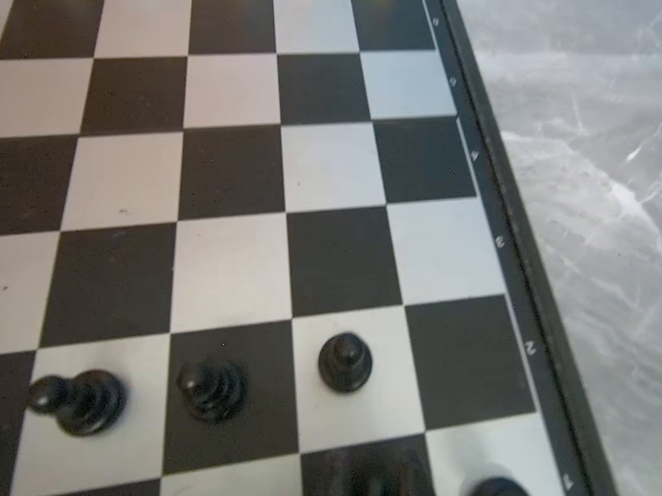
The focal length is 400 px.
With 12 o'clock as straight ahead, which is closer to the direction of the black pawn seen at column 82, row 399 for a viewer at the camera looking where it looks: 3 o'clock or 9 o'clock?
[1] 3 o'clock
[2] 9 o'clock
2
If this photo were rotated 180 degrees, which side would the board seen at column 141, row 174 be on, left or right?
[1] left
[2] right
2
